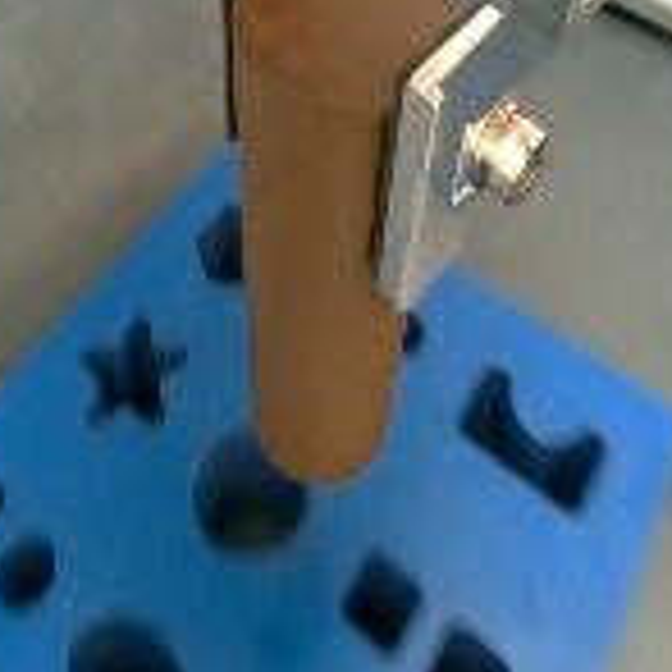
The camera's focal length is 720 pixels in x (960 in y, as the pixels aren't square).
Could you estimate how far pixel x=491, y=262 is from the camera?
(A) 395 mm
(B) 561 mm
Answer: A
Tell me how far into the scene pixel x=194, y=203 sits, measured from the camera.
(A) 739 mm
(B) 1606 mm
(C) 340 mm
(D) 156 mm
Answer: C
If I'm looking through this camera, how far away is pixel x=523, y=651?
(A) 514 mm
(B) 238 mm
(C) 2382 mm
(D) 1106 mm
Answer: B
